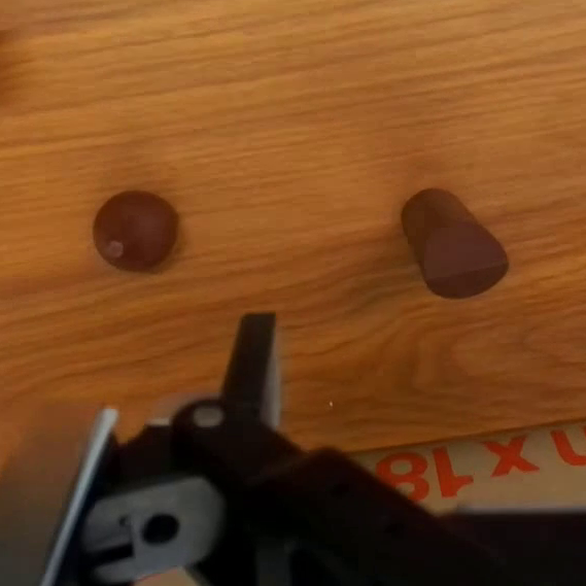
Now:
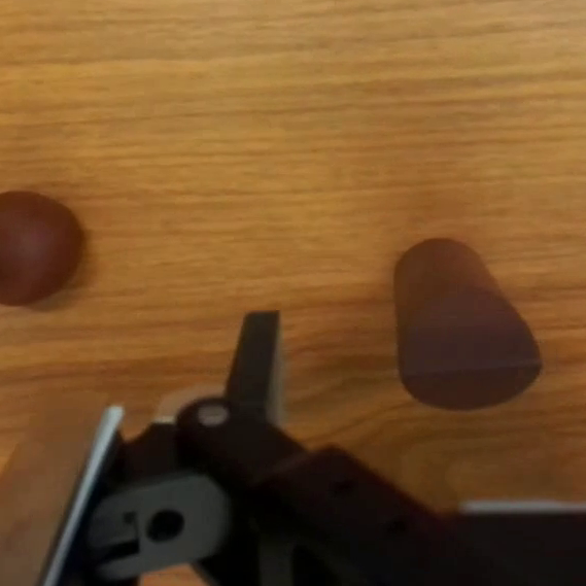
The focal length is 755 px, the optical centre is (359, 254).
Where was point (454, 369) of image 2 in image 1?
[457, 274]
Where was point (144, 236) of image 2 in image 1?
[220, 211]
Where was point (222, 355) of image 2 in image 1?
[285, 289]
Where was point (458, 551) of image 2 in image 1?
on the gripper
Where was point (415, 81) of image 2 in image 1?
[401, 80]
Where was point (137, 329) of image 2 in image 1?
[222, 278]
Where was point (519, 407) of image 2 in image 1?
[497, 299]
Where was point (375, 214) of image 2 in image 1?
[383, 177]
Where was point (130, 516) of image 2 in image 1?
on the gripper
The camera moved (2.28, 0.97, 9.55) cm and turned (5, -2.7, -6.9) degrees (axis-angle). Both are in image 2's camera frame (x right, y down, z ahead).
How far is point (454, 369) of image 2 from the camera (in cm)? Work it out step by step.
In image 1: (457, 274)
Lens distortion: small
With the camera's turn undone = (457, 274) rotated by (-5, 2.7, 6.9) degrees = (487, 354)
Shift in x = 487 - 454 = 33 px
Pixels from centre = 487 - 359 = 128 px
Depth = (focal length · move right - pixels from centre · move ahead) / shift = (755 · 2.28 - 128 · 9.55) / 33 = (1721.4 - 1222.4) / 33 = 499 / 33 = 15.1 cm
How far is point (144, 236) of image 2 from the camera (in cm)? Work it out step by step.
In image 1: (220, 211)
Lens distortion: small
With the camera's turn undone = (220, 211) rotated by (-5, 2.7, 6.9) degrees = (259, 263)
Shift in x = 259 - 144 = 115 px
Pixels from centre = 259 - 359 = -100 px
Depth = (focal length · move right - pixels from centre · move ahead) / shift = (755 · 2.28 - (-100) · 9.55) / 115 = (1721.4 - (-955)) / 115 = 2676.4 / 115 = 23.3 cm
